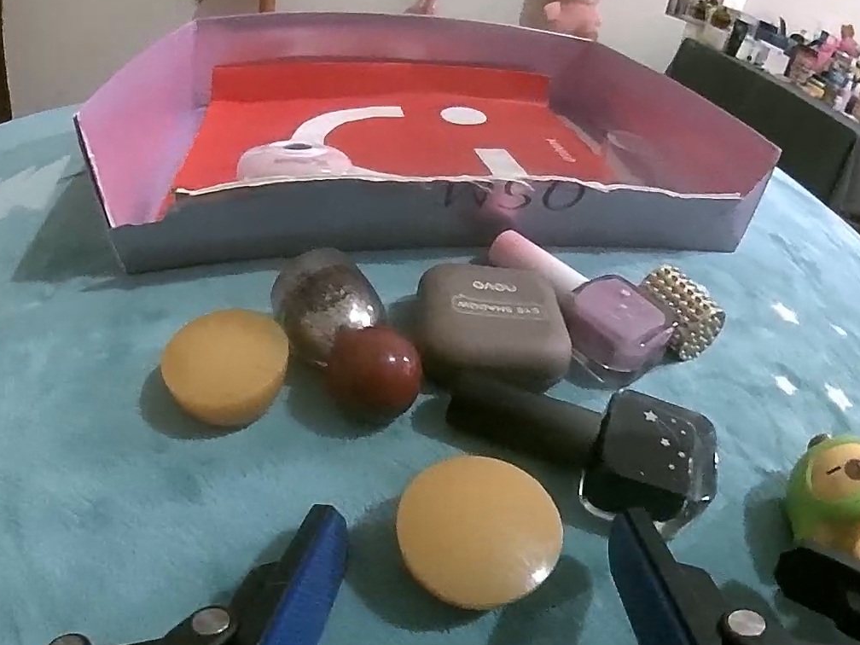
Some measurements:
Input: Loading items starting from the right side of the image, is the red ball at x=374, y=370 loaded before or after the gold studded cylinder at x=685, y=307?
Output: after
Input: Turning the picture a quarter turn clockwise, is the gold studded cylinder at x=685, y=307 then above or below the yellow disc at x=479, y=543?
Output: below
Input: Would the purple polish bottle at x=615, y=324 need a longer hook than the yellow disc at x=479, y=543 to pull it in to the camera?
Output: yes
